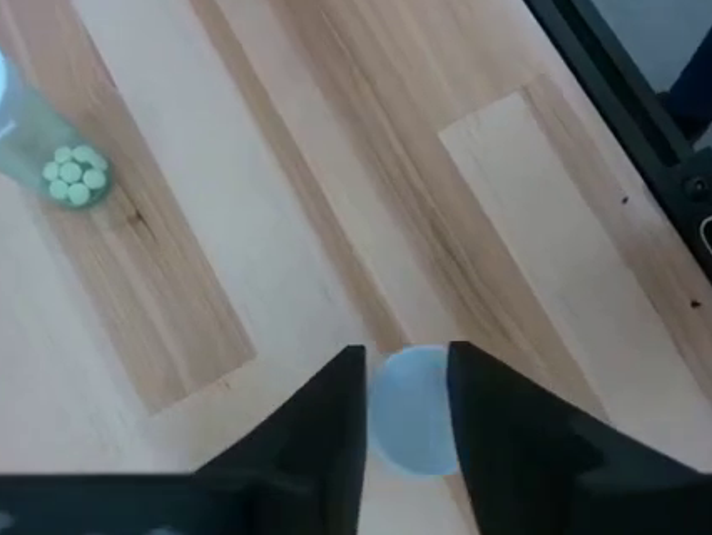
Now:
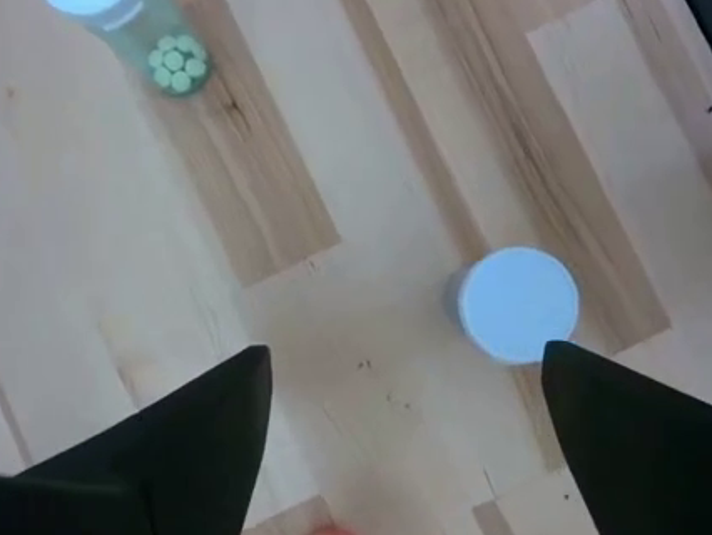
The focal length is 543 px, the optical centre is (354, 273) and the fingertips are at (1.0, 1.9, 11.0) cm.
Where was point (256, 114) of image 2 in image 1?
[162, 224]
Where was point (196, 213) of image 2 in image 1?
[96, 334]
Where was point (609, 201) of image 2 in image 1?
[536, 297]
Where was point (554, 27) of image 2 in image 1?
[464, 125]
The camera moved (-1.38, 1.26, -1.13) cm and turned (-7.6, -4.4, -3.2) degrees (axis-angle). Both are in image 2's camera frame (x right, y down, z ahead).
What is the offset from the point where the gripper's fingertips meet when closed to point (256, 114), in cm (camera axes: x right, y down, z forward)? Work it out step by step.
Match in image 1: (162, 224)
Lens distortion: small
Corrected for the turn = (162, 224) rotated by (7.6, 4.4, 3.2) degrees = (209, 143)
Shift in x = 209 - 256 = -47 px
Pixels from centre = 209 - 354 = -145 px
Depth = (focal length * move right - pixels from centre * move ahead) / shift = (543 * (-1.38) - (-145) * (-1.13)) / (-47) = (-749.34 - 163.85) / (-47) = -913.19 / (-47) = 19.4 cm
Right of the camera = (x - centre x) * depth / focal length = (256 - 354) * 19.4 / 543 = -3.5 cm
Down from the camera = (y - centre y) * depth / focal length = (114 - 273) * 19.4 / 543 = -5.7 cm
Offset = (right, down, depth) - fingertips = (-3.5, -5.7, 19.4) - (1.0, 1.9, 11.0) = (-4.5, -7.6, 8.4) cm
Between the fingers? no
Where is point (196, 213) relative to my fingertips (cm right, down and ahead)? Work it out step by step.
Match in image 1: (96, 334)
Lens distortion: small
Corrected for the turn = (96, 334) rotated by (7.6, 4.4, 3.2) degrees = (146, 248)
Shift in x = 146 - 196 = -50 px
Pixels from centre = 146 - 354 = -208 px
Depth = (focal length * move right - pixels from centre * move ahead) / shift = (543 * (-1.38) - (-208) * (-1.13)) / (-50) = (-749.34 - 235.04) / (-50) = -984.38 / (-50) = 19.7 cm
Right of the camera = (x - centre x) * depth / focal length = (196 - 354) * 19.7 / 543 = -5.7 cm
Down from the camera = (y - centre y) * depth / focal length = (213 - 273) * 19.7 / 543 = -2.2 cm
Offset = (right, down, depth) - fingertips = (-5.7, -2.2, 19.7) - (1.0, 1.9, 11.0) = (-6.7, -4.1, 8.7) cm
Between the fingers? no
